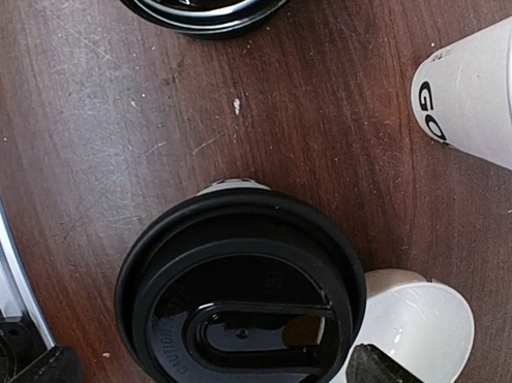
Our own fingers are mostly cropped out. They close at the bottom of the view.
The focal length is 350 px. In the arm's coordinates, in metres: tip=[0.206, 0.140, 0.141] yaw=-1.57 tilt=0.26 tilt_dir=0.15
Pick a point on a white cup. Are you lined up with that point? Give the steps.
White cup: at (473, 90)
Going straight down, the gripper lands at: (215, 349)
Error right in the picture ≈ 0.118 m
Error up in the picture ≈ 0.089 m
Picture right, in the arm's axes = (cos(yaw), sin(yaw)) = (cos(-1.57), sin(-1.57)) = (0.001, -1.000)
Picture up, in the arm's axes = (-sin(yaw), cos(yaw)) = (1.000, 0.001)
Move = error right × picture right + error up × picture up = 0.118 × (0.001, -1.000) + 0.089 × (1.000, 0.001) = (0.089, -0.118) m
Target = tip + move = (0.206, 0.140) + (0.089, -0.118) = (0.295, 0.022) m
Length of the move = √(0.089² + (-0.118)²) = 0.148 m
Lined up (within 0.02 m)? 0.148 ≥ 0.02, so no
